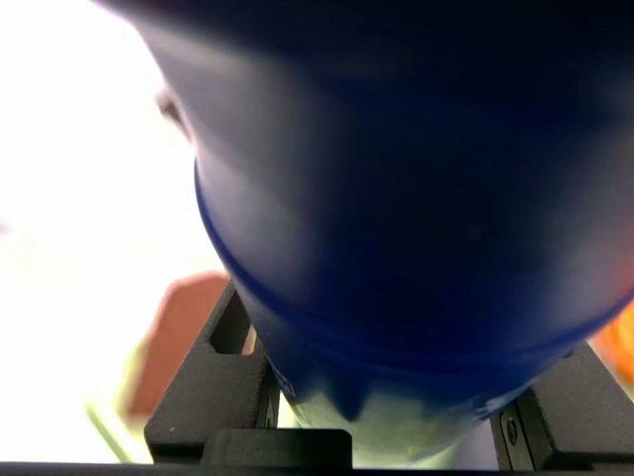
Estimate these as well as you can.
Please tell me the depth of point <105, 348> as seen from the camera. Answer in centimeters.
Estimated at 41.5 centimetres.

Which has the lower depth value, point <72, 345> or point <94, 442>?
Point <94, 442> is closer to the camera.

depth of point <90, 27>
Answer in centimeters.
Roughly 65.3 centimetres from the viewpoint.

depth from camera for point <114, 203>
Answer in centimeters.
Looks like 58.0 centimetres.

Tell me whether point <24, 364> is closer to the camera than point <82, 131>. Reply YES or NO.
YES.

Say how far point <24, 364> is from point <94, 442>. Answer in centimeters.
Best guess: 12.4 centimetres.

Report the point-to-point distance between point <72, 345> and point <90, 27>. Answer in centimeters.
48.8 centimetres or so.

